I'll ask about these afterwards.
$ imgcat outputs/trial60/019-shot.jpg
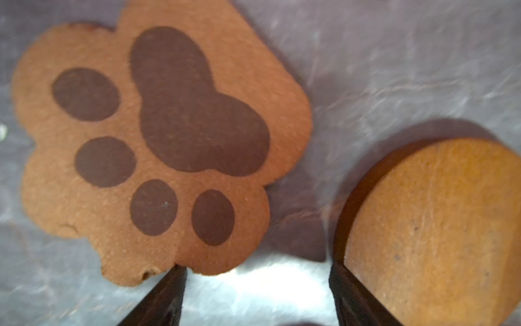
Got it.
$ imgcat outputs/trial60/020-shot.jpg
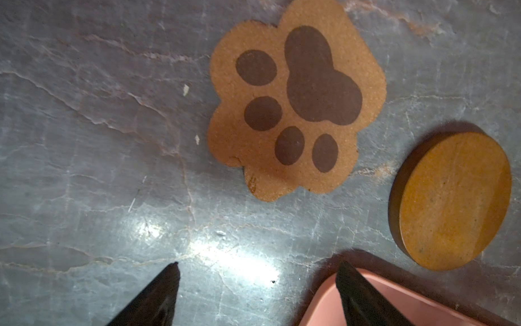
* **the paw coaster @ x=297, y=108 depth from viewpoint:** 13.2 centimetres.
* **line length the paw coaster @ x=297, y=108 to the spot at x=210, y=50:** 6.5 centimetres.
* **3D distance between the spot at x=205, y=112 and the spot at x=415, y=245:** 18.8 centimetres.
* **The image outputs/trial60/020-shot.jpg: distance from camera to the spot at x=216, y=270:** 13.9 centimetres.
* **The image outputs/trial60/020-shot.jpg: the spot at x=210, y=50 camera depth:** 11.8 centimetres.
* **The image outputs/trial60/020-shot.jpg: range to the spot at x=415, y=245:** 15.5 centimetres.
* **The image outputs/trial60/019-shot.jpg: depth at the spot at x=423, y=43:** 9.1 centimetres.
